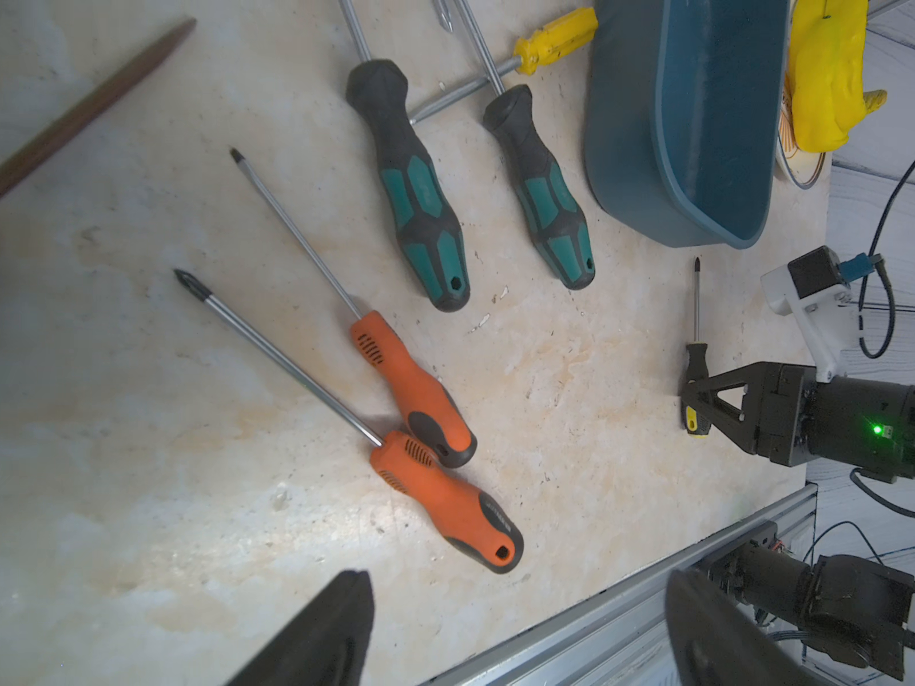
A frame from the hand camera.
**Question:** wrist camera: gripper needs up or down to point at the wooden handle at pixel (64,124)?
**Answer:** The answer is up.

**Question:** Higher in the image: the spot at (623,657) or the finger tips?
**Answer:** The finger tips are higher in the image.

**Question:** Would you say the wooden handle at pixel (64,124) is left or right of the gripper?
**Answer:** The wooden handle at pixel (64,124)? left.

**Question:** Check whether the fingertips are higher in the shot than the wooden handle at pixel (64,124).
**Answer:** No.

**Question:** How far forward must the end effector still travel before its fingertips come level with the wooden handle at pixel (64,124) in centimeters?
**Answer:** 7.5 cm forward.

